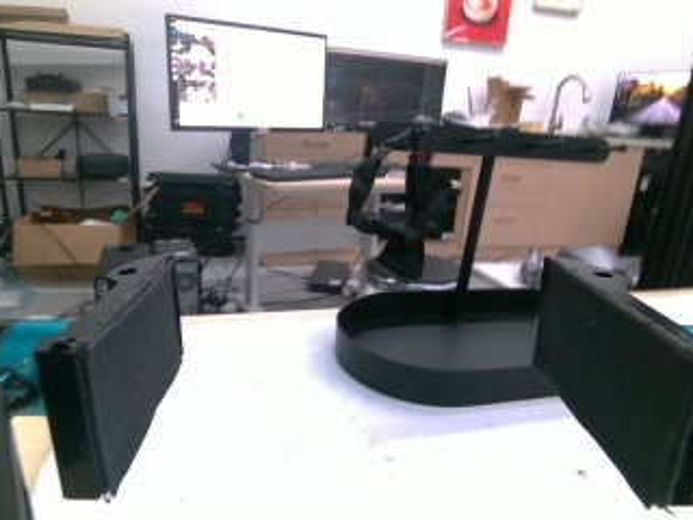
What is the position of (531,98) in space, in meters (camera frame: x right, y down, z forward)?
(1.342, -1.180, 3.536)

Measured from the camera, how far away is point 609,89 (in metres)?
3.71

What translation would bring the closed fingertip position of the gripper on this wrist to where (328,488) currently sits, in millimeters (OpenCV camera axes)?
(-11, 118, 143)

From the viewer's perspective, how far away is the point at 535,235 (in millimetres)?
3213

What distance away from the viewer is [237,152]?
5.926 feet

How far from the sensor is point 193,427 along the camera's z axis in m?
0.29

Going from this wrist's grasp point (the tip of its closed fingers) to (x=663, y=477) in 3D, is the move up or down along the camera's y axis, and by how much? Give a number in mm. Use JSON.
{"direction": "down", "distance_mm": 25}

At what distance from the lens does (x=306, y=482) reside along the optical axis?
26.0cm

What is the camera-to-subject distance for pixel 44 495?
230mm

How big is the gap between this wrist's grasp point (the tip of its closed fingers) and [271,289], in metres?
2.37

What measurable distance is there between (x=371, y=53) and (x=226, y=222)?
130.3cm

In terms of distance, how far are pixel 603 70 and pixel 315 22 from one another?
223.1cm

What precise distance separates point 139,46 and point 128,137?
540 mm

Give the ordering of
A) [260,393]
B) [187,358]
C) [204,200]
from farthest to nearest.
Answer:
[204,200], [187,358], [260,393]

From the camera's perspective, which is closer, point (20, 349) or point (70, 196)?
point (20, 349)

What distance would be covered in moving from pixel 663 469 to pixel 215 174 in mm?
2867

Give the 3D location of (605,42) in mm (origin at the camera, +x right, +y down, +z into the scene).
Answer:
(1898, -1607, 3602)

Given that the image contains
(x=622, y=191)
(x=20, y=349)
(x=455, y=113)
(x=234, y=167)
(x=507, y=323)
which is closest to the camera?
(x=20, y=349)

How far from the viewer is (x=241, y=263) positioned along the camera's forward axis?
2811 millimetres

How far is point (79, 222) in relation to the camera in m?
2.37

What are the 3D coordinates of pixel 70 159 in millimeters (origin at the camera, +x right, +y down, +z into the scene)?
(-1697, -619, 2750)

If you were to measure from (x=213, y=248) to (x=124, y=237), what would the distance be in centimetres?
53.4

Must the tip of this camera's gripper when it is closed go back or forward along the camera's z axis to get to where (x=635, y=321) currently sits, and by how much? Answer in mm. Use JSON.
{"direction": "back", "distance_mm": 36}

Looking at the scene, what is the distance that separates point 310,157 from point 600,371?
259.1cm

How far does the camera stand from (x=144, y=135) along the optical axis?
2.83 metres

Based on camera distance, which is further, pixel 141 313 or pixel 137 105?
pixel 137 105

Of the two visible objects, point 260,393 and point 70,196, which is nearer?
point 260,393
